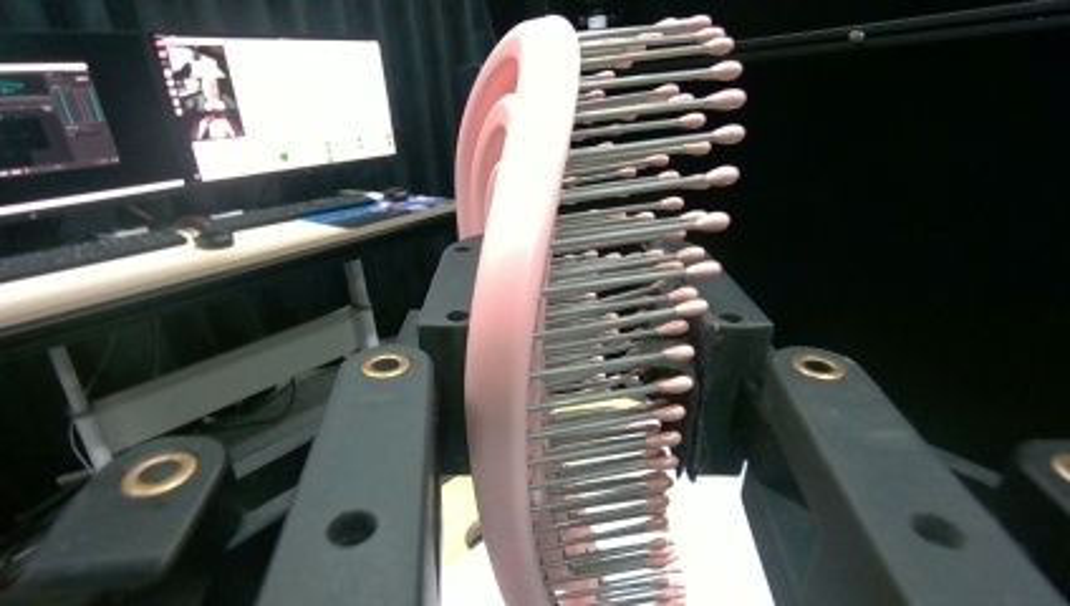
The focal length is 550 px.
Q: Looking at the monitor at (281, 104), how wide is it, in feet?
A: 1.1 feet
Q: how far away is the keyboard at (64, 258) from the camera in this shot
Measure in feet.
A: 3.6 feet
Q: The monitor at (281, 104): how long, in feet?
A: 1.9 feet
